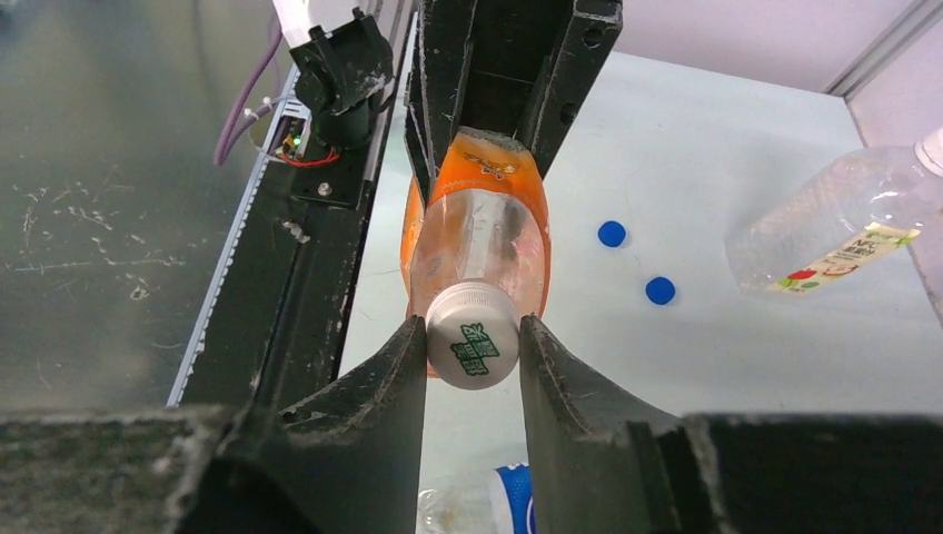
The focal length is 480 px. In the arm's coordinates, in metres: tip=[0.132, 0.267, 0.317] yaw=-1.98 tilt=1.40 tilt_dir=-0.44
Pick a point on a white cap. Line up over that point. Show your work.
White cap: at (473, 319)
Spot straight below the gripper: (473, 325)
Offset right in the image: about -0.001 m
Offset up in the image: about -0.002 m
Image right, in the arm's axes = (cos(yaw), sin(yaw)) = (cos(-1.98), sin(-1.98)) = (-0.398, -0.917)
Image up, in the arm's axes = (-sin(yaw), cos(yaw)) = (0.917, -0.398)
Move = offset right * image right + offset up * image up = -0.001 * (-0.398, -0.917) + (-0.002) * (0.917, -0.398) = (-0.001, 0.002) m
New position = tip + move = (0.132, 0.267) + (-0.001, 0.002) = (0.131, 0.269) m
Distance to move = sqrt((-0.001)^2 + 0.002^2) = 0.002 m
Lined up before moving (within 0.02 m)? 0.002 < 0.02, so yes
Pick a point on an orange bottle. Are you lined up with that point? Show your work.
Orange bottle: at (476, 241)
Spot straight below the gripper: (473, 325)
Offset right in the image: about 0.002 m
Offset up in the image: about 0.033 m
Image right, in the arm's axes = (cos(yaw), sin(yaw)) = (cos(-1.98), sin(-1.98)) = (-0.398, -0.917)
Image up, in the arm's axes = (-sin(yaw), cos(yaw)) = (0.917, -0.398)
Move = offset right * image right + offset up * image up = 0.002 * (-0.398, -0.917) + 0.033 * (0.917, -0.398) = (0.029, -0.015) m
New position = tip + move = (0.132, 0.267) + (0.029, -0.015) = (0.161, 0.252) m
Distance to move = sqrt(0.029^2 + (-0.015)^2) = 0.033 m
Lined up (within 0.02 m)? 0.033 >= 0.02, so no
